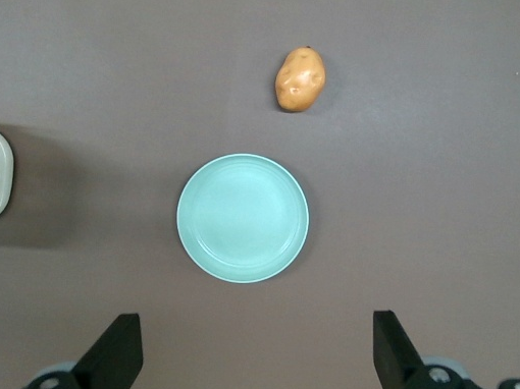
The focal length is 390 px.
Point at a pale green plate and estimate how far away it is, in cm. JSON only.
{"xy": [243, 218], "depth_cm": 60.7}
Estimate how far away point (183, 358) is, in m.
0.635
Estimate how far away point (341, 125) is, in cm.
60.6
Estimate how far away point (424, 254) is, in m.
0.626
